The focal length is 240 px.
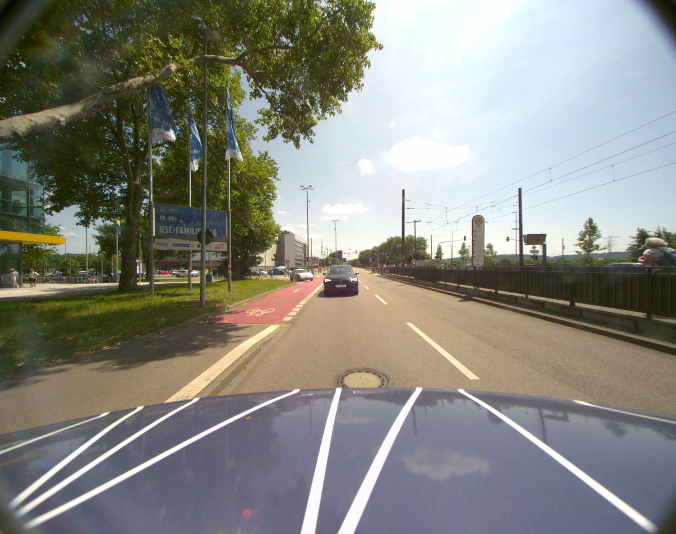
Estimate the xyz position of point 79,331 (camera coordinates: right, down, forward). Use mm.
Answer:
(-6015, 1428, 5488)

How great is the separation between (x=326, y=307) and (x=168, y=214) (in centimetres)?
850

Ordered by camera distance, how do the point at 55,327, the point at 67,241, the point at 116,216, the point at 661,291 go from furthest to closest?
the point at 67,241
the point at 116,216
the point at 55,327
the point at 661,291

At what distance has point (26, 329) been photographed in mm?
5731

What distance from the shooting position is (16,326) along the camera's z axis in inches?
232

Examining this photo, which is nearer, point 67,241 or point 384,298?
point 384,298

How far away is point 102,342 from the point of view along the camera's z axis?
4902mm

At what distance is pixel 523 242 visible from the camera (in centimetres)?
2338

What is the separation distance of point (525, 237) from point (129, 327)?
2722 cm

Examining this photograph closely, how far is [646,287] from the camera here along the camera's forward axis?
14.3ft

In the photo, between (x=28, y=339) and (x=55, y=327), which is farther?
(x=55, y=327)

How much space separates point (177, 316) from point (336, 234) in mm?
59986

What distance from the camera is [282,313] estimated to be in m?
8.74

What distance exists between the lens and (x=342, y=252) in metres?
73.7

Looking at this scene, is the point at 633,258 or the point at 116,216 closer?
the point at 116,216

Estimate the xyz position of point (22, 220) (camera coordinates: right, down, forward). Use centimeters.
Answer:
(-4486, -694, 3363)

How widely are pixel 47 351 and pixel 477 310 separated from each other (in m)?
10.8

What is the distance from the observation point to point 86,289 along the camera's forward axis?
2246 centimetres

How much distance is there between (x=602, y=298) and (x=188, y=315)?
35.8ft

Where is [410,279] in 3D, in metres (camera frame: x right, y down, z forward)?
(5.73, 0.81, 19.14)

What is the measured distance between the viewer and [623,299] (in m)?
4.69

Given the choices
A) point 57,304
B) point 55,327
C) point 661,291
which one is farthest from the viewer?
point 57,304

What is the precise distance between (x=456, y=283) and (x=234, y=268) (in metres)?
25.3
